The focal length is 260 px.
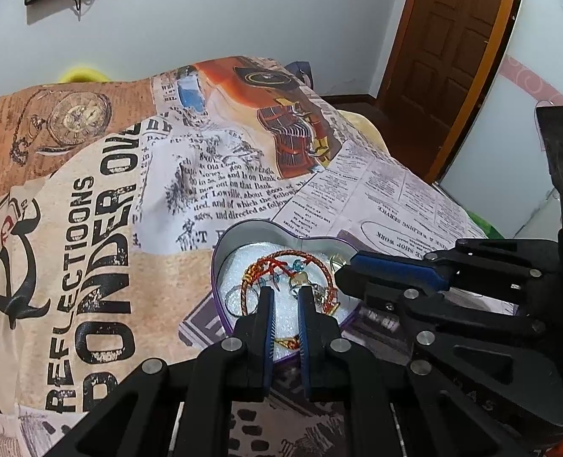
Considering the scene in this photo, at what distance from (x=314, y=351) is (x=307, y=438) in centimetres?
8.7

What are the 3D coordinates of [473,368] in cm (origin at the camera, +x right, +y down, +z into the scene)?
(6.0, 4.5, 5.7)

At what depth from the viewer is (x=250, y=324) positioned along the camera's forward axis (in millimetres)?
92

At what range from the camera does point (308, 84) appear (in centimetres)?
123.7

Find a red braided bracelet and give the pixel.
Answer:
(288, 259)

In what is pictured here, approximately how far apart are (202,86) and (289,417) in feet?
1.950

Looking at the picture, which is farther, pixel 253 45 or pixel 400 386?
pixel 253 45

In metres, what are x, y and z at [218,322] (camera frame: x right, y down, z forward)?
(-0.042, 0.062, 0.161)

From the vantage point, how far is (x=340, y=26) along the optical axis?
1294mm

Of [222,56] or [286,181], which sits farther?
[222,56]

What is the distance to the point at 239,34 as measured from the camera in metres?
1.064

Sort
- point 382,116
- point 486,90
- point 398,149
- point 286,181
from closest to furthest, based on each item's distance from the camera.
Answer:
point 286,181 → point 486,90 → point 398,149 → point 382,116

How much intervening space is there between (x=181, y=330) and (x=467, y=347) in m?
0.157

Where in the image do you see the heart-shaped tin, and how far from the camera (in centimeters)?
(245, 234), 17.7 centimeters

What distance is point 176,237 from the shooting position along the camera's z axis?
0.625 feet

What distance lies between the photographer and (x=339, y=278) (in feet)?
0.460

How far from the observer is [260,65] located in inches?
22.23

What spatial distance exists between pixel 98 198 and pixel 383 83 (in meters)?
2.178

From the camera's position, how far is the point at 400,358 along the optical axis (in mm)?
143
